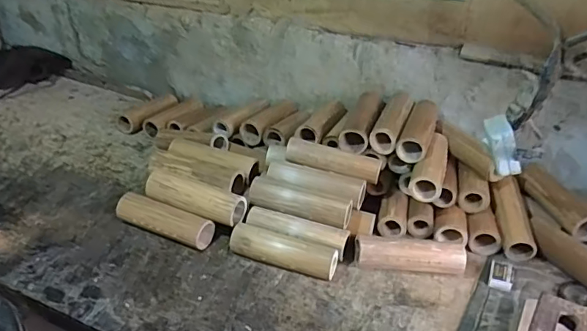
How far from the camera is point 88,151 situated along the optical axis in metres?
1.115

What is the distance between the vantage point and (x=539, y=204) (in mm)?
922

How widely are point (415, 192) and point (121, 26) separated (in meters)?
0.959

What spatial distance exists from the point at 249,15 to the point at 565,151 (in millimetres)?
778

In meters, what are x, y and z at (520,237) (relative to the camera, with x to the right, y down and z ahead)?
(0.395, 0.126, 0.825)

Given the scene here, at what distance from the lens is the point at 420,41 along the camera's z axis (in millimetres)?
1036

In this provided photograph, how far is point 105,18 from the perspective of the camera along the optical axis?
1.358 metres

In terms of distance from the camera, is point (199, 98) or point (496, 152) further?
point (199, 98)

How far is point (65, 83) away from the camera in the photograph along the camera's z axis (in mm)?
1457

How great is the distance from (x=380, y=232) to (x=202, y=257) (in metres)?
0.330

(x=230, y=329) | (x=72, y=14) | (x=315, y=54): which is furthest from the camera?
(x=72, y=14)

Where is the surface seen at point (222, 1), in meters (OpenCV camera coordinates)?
(-0.183, -0.421, 1.214)

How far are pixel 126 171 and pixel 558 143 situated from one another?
904 millimetres

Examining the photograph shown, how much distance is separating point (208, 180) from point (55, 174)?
0.383 meters

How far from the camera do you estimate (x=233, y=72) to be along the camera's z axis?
1.223 m

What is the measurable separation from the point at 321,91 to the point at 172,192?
1.538 feet

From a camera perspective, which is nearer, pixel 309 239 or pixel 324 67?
pixel 309 239

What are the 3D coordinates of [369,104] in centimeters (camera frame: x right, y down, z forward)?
(16.2, -12.9, 100.1)

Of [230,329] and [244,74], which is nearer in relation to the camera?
[230,329]

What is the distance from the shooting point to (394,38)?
1062 millimetres

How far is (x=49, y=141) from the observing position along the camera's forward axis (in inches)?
45.11

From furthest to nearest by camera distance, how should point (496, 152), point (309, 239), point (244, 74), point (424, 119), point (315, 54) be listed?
point (244, 74), point (315, 54), point (424, 119), point (309, 239), point (496, 152)

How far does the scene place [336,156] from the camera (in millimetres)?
897
